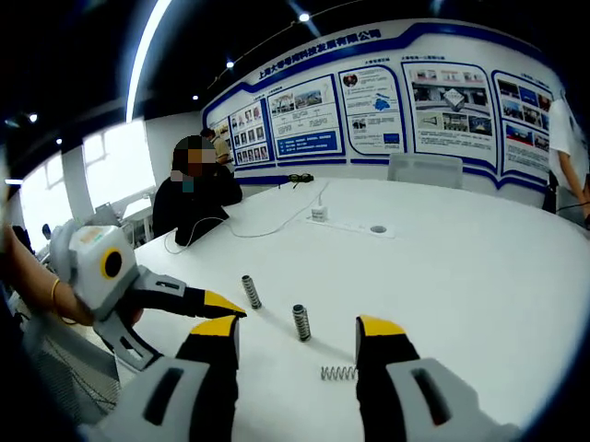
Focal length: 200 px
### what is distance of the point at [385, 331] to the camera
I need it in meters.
0.082 meters.

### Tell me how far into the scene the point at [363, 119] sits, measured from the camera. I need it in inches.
73.0 inches.

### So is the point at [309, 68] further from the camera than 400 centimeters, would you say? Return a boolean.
False

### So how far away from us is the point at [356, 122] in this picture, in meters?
1.928 meters.

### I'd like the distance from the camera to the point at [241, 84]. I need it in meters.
2.730 meters.

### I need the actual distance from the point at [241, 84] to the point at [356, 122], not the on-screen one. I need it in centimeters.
237.0 centimeters.

